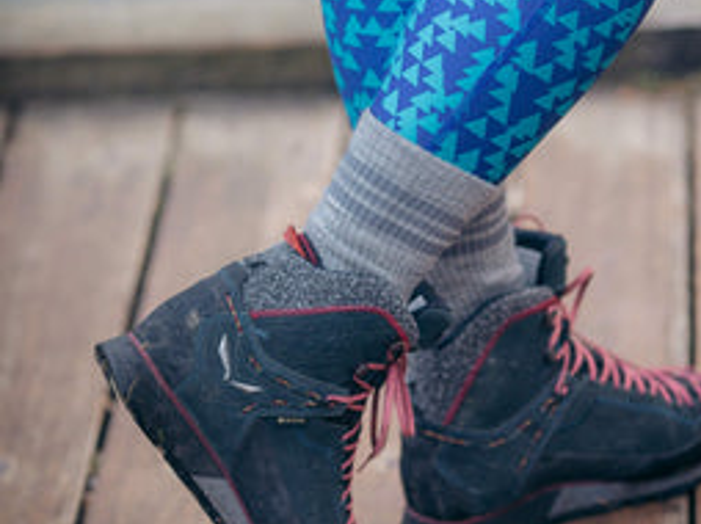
Prompt: Is the rubber boot sole at column 553, row 508 nearer to the point the photo was taken from than the gray wool sock at column 393, row 208? (yes/no)
Response: No

Prompt: If I'm looking through this camera, how far away is point column 605, row 111? Answer in centimeters.
Response: Around 216 cm

Prompt: What's the distance from my viewpoint to the hiking boot at column 274, row 412? Answer in centimeters.
Response: Around 147 cm

Prompt: From where this photo was taken, how far away is the boot with red laces at column 550, row 423? Answer in centimeters.
Response: Around 166 cm

Prompt: Estimate the camera's range to point column 222, row 450. Answer in centimeters.
Response: Around 149 cm

Prompt: Is the gap between the camera and point column 53, row 144 smaller than 100 cm? (yes/no)
Response: No

Prompt: Please report the distance between the lens and point column 291, row 274. Answer in centimeters.
Response: Around 146 cm

